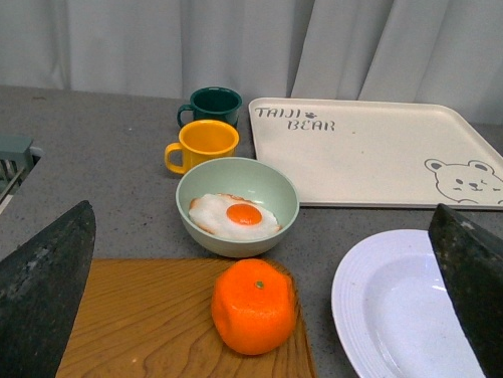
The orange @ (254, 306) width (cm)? Approx. 7.0 cm.
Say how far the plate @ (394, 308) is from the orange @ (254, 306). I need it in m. Approx. 0.165 m.
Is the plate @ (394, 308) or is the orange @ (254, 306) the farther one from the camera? The plate.
